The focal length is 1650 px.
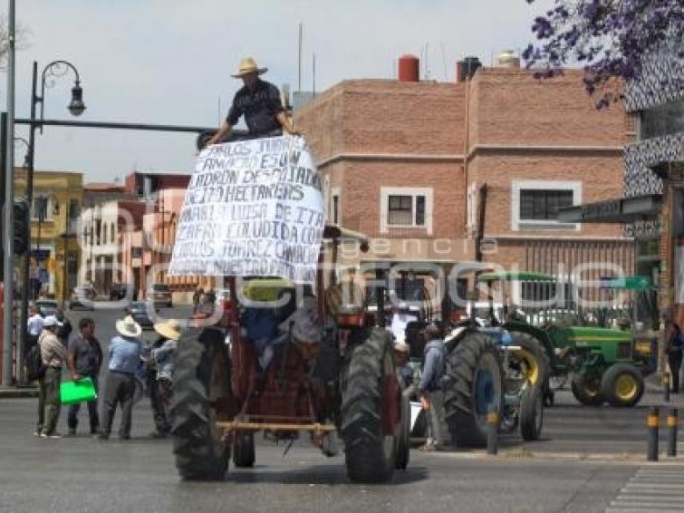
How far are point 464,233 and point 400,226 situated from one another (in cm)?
272

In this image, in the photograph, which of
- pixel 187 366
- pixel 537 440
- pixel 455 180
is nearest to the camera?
pixel 187 366

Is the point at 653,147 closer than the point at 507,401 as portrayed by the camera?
No

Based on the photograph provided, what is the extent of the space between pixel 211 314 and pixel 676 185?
920 inches

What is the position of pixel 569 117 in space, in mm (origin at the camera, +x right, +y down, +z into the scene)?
(8882, -5432, 64552)

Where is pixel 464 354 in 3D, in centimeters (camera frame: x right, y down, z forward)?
(172, 138, 2317)

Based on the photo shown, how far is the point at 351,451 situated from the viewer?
51.6 ft

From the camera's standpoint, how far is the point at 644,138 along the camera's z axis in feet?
169

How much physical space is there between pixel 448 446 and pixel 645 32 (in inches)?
251

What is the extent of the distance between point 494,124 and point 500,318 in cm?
2944

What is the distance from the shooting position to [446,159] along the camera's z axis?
6790 centimetres

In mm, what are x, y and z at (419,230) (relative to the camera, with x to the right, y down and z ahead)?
(3214, -1065, 68145)

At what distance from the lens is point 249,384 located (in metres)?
16.3

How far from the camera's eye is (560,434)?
26.0m

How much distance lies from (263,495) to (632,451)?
8838 millimetres

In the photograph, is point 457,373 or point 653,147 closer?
point 457,373

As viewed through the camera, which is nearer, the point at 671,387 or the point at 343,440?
the point at 343,440

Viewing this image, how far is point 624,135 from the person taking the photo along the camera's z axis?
63.1 meters

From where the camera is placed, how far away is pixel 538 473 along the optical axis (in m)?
17.9

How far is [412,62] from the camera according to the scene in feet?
235

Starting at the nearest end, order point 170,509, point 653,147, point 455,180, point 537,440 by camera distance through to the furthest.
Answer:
point 170,509, point 537,440, point 653,147, point 455,180

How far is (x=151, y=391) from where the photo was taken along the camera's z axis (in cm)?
2556

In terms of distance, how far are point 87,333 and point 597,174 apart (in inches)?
1623
